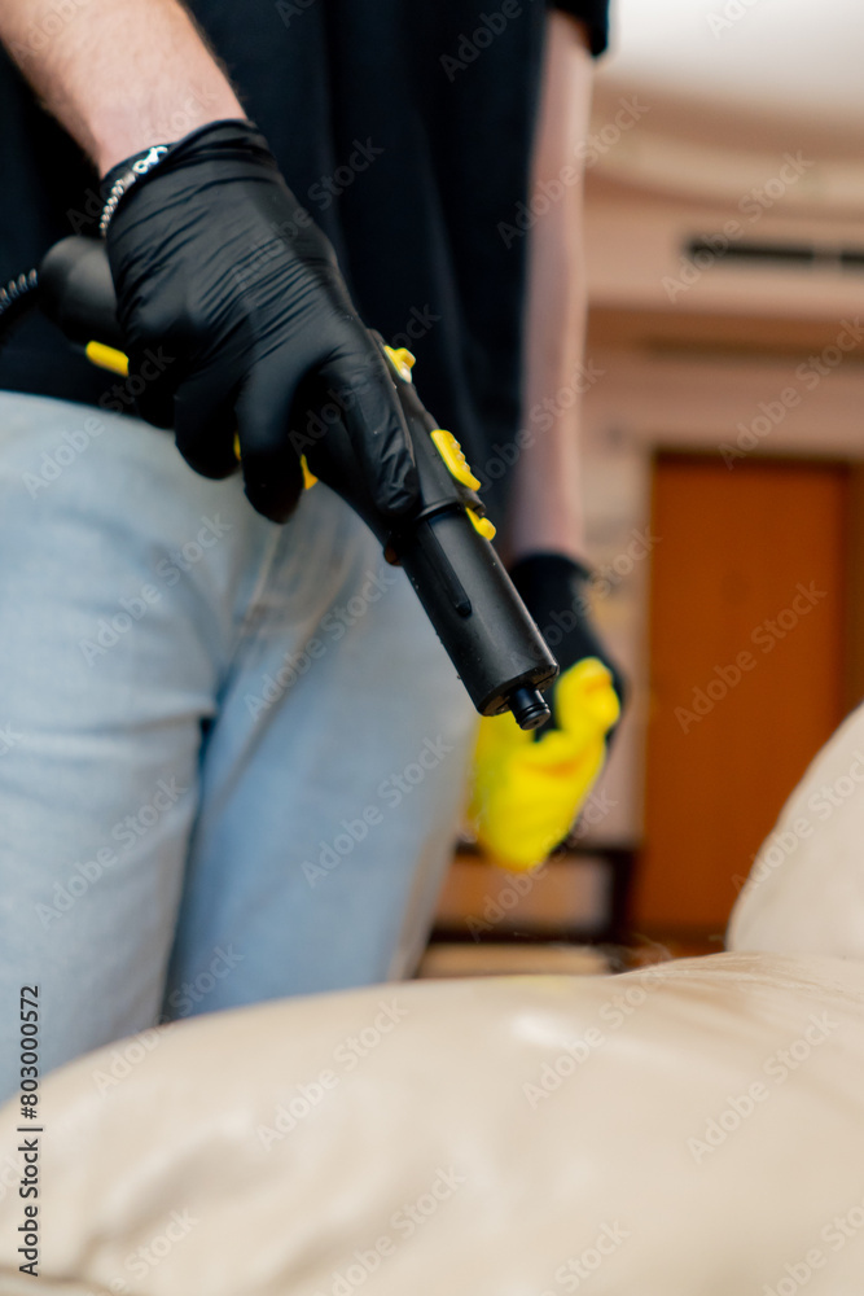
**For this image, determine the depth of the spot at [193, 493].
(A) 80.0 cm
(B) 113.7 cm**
A

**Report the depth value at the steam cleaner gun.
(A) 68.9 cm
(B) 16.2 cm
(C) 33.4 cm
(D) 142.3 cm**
A

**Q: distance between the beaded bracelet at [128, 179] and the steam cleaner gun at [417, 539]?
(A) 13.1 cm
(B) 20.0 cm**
B

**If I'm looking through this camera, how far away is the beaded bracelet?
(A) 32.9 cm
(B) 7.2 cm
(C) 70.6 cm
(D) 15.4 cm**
C

